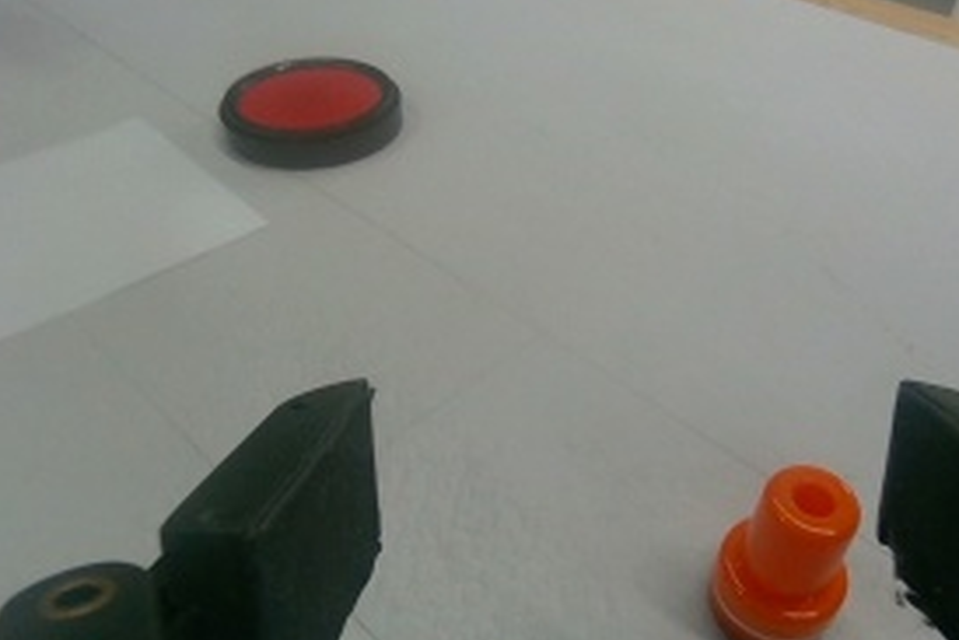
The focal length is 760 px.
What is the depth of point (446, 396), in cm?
20.6
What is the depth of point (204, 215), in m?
0.262
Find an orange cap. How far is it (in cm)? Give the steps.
Position in the image: (778, 596)
Opposite edges: (723, 546), (843, 570)
Span in pixels = √((843 − 723)² + (570 − 546)²) = 122 px
Actual span ≈ 2.4 cm
Distance = focal length × actual span ÷ span in pixels = 760 × 2.4 ÷ 122 = 15.0 cm
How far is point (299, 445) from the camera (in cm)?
8.1
